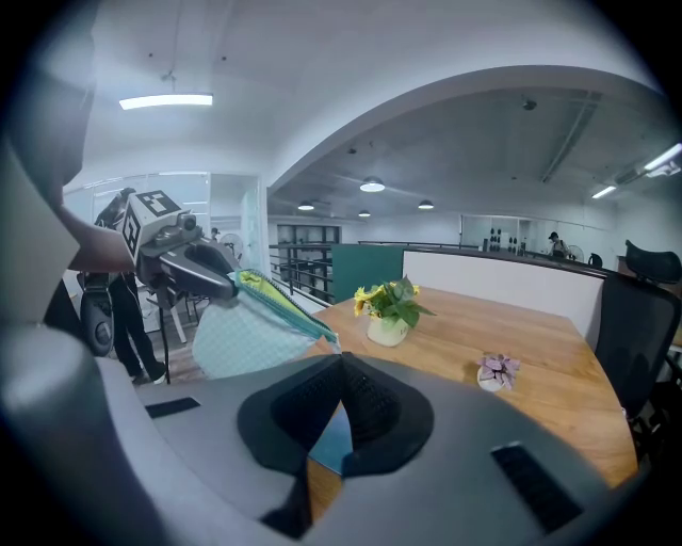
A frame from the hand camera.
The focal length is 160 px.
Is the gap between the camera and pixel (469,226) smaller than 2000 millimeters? No
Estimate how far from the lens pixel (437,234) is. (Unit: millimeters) 5186 millimeters
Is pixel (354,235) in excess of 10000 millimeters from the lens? No
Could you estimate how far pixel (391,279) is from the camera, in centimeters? 108.9 centimeters
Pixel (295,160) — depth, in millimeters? 2007 millimeters
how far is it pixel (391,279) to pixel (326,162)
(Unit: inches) 147.1 inches
